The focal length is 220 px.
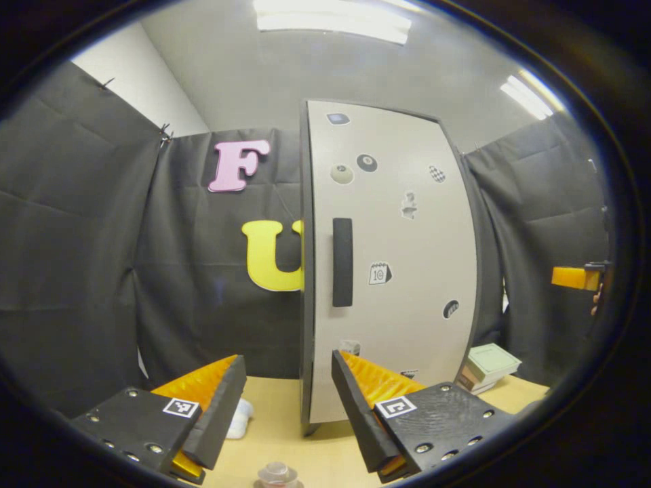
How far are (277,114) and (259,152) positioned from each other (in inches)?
69.03

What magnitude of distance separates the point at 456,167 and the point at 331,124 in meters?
0.327

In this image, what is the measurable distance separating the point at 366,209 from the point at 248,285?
64.0 cm

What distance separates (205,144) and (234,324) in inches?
42.30

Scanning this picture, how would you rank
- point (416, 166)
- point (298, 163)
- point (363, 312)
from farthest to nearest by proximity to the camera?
point (298, 163)
point (416, 166)
point (363, 312)

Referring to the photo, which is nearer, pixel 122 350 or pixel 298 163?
pixel 122 350

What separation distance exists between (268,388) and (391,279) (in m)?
0.737

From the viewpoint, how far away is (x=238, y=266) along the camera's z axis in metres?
0.831

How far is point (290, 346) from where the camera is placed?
0.803 meters

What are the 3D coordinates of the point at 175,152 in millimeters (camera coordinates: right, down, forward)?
(-804, -594, 894)

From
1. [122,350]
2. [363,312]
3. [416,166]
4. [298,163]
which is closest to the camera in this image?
[363,312]

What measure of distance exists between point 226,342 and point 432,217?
2.989 feet

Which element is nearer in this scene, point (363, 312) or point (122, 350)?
point (363, 312)

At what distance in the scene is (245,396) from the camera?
587 mm

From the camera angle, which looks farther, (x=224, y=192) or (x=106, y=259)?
(x=224, y=192)

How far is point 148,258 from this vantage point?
2.383ft

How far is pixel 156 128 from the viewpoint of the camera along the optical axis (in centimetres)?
81.5

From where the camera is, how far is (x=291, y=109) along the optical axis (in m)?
2.094

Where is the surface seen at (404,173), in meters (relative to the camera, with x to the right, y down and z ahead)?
(0.170, -0.163, 0.411)

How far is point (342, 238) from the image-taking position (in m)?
0.344

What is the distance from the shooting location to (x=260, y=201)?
0.920 metres

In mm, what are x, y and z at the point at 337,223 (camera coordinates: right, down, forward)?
(20, -38, 348)

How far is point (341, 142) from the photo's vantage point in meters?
0.411
